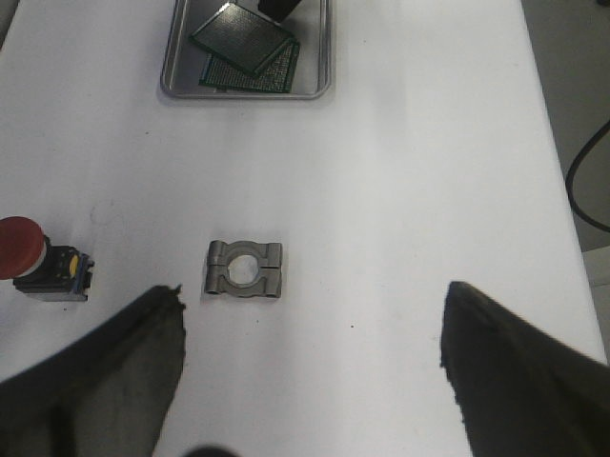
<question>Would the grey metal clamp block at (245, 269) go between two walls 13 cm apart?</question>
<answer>Yes.</answer>
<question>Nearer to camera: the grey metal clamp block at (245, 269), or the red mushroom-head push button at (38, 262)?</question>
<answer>red mushroom-head push button</answer>
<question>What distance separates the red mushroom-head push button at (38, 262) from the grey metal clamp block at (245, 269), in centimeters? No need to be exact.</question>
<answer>13</answer>
